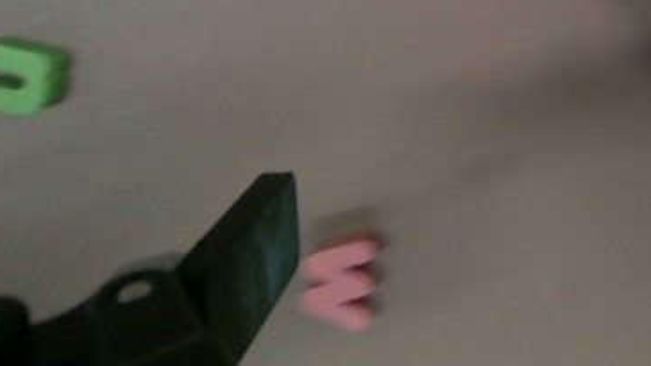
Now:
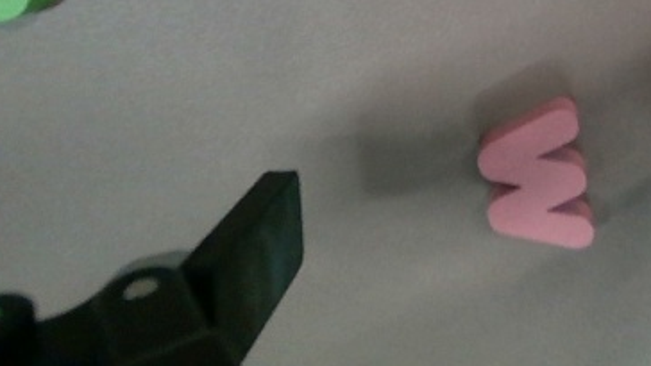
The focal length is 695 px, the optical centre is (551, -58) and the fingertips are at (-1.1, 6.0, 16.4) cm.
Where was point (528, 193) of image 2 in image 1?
[327, 291]
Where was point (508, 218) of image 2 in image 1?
[310, 305]
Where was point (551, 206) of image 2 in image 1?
[340, 302]
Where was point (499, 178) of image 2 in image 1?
[311, 278]
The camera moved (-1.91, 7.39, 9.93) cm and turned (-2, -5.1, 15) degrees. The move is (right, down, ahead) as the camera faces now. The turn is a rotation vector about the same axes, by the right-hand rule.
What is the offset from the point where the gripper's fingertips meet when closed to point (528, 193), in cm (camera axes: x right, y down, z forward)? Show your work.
Match in image 1: (327, 291)
Lens distortion: small
With the camera's turn undone = (327, 291) rotated by (2, 5.1, -15) degrees = (487, 292)
Disparity in y = 292 - 193 = 99 px
Pixels from centre = 292 - (-58) = 350 px
Depth = (focal length * move down - pixels from centre * move ahead) / disparity = (695 * 7.39 - 350 * 9.93) / 99 = (5136.05 - 3475.5) / 99 = 1660.55 / 99 = 16.8 cm
Right of the camera = (x - centre x) * depth / focal length = (528 - 551) * 16.8 / 695 = -0.6 cm
Down from the camera = (y - centre y) * depth / focal length = (193 - (-58)) * 16.8 / 695 = 6.1 cm
Offset = (right, down, depth) - fingertips = (-0.6, 6.1, 16.8) - (-1.1, 6.0, 16.4) = (0.5, 0.1, 0.4) cm
Between the fingers? yes
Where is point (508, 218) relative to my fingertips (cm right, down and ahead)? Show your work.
Match in image 1: (310, 305)
Lens distortion: small
With the camera's turn undone = (310, 305) rotated by (2, 5.1, -15) degrees = (474, 308)
Disparity in y = 308 - 218 = 90 px
Pixels from centre = 308 - (-58) = 366 px
Depth = (focal length * move down - pixels from centre * move ahead) / disparity = (695 * 7.39 - 366 * 9.93) / 90 = (5136.05 - 3634.38) / 90 = 1501.67 / 90 = 16.7 cm
Right of the camera = (x - centre x) * depth / focal length = (508 - 551) * 16.7 / 695 = -1.0 cm
Down from the camera = (y - centre y) * depth / focal length = (218 - (-58)) * 16.7 / 695 = 6.6 cm
Offset = (right, down, depth) - fingertips = (-1.0, 6.6, 16.7) - (-1.1, 6.0, 16.4) = (0.1, 0.6, 0.3) cm
Between the fingers? yes
